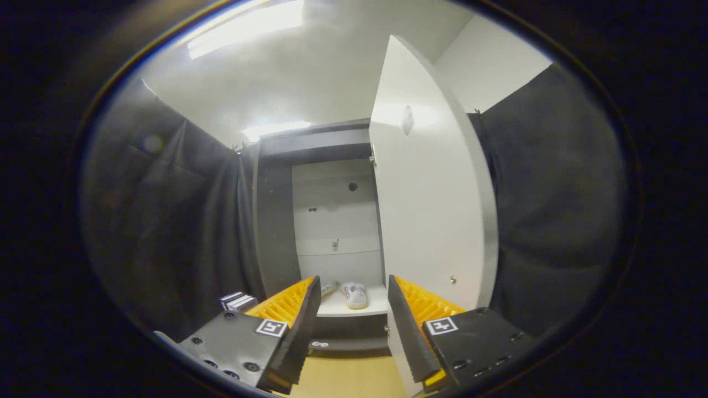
Q1. Is the small striped box at pixel column 238, row 300 further back in the scene than pixel column 344, row 338?
A1. yep

Q2. Point to the bottom shelf, then give the depth in metres.
A2. column 376, row 305, 0.47m

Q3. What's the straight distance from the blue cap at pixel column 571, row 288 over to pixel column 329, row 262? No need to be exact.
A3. not visible

